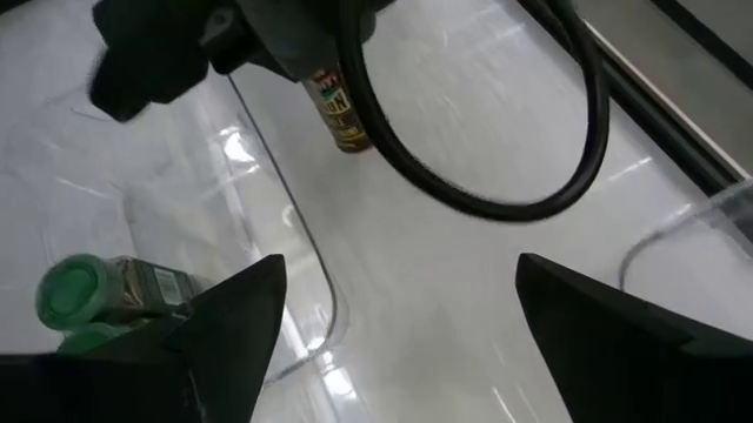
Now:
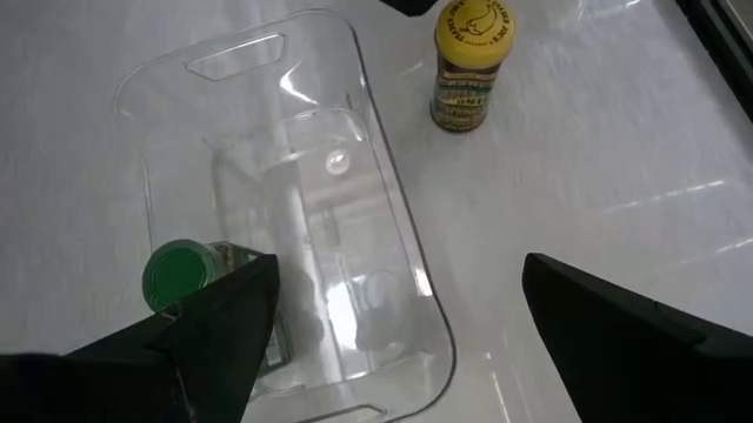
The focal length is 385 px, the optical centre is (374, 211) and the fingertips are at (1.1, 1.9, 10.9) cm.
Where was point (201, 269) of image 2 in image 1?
[94, 283]
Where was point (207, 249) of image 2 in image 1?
[106, 264]
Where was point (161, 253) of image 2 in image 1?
[59, 267]
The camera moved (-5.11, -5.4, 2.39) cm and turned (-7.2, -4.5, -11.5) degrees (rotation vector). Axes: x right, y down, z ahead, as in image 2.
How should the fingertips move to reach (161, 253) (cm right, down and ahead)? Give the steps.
Match in image 1: (59, 267)
Lens distortion: small
With the camera's turn undone = (59, 267) rotated by (7.2, 4.5, 11.5) degrees = (107, 160)
Disparity in y = 160 - 253 = -93 px
Pixels from centre = 160 - 211 = -51 px
Depth = (focal length × move down - pixels from centre × move ahead) / disparity = (385 × (-5.4) - (-51) × 2.39) / (-93) = (-2079 - (-121.89)) / (-93) = -1957.11 / (-93) = 21.0 cm
Right of the camera = (x - centre x) × depth / focal length = (161 - 374) × 21.0 / 385 = -11.6 cm
Down from the camera = (y - centre y) × depth / focal length = (253 - 211) × 21.0 / 385 = 2.3 cm
From the fingertips = (right, down, depth) - fingertips = (-11.6, 2.3, 21.0) - (1.1, 1.9, 10.9) = (-12.7, 0.4, 10.1) cm
Is that point where the fingertips would close? no
